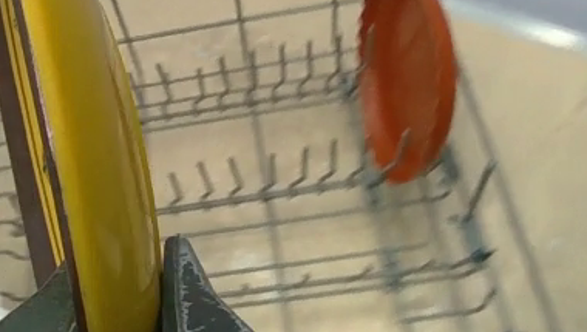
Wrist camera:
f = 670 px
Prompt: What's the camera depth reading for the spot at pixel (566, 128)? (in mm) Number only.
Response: 677

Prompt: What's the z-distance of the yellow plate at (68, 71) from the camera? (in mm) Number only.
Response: 87

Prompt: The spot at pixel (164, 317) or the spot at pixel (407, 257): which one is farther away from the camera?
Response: spot at pixel (407, 257)

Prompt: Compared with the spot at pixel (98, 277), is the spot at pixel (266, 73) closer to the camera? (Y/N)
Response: N

